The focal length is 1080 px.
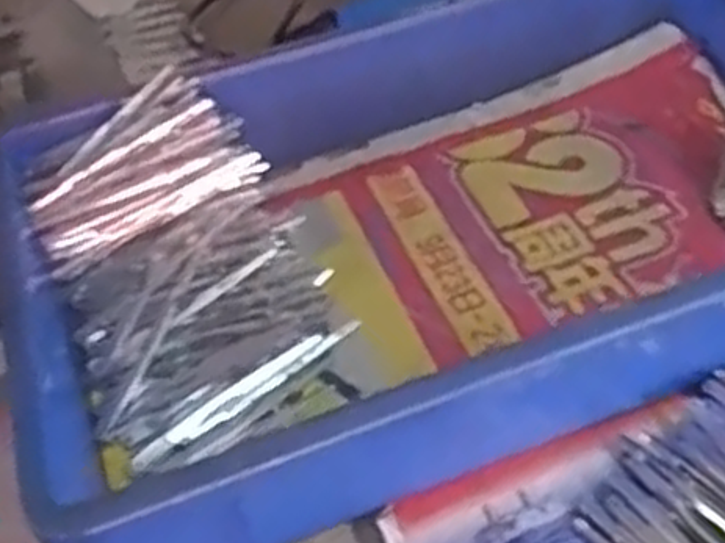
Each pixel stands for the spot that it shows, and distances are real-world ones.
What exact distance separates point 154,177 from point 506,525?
253mm

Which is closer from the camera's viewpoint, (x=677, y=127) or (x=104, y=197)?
(x=104, y=197)

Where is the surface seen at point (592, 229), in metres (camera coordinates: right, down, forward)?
(0.124, -0.023, 0.574)

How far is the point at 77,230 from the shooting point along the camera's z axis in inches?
21.62

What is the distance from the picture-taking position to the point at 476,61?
655 mm

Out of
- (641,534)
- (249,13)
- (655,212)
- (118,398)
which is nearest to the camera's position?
(641,534)

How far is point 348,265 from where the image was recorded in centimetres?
57.1

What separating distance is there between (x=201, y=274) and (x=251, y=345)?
0.049 metres

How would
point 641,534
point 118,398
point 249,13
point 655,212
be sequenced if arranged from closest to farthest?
point 641,534 < point 118,398 < point 655,212 < point 249,13

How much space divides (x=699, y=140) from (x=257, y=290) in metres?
0.279

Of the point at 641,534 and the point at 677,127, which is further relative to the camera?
the point at 677,127

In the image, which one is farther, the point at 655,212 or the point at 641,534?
the point at 655,212

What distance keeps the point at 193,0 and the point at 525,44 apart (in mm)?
290

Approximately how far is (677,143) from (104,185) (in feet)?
1.068

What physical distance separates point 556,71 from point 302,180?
17.4cm

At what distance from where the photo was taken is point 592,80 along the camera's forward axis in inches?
26.01

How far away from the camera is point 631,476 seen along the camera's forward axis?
0.448 meters

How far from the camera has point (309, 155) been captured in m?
0.655

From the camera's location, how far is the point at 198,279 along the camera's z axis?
21.25 inches

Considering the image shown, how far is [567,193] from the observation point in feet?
1.977

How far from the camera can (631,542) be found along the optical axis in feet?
1.401

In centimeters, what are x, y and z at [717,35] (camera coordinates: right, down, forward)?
(22.6, -15.0, 66.9)

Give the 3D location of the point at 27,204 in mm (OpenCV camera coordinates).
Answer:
(-169, -34, 561)
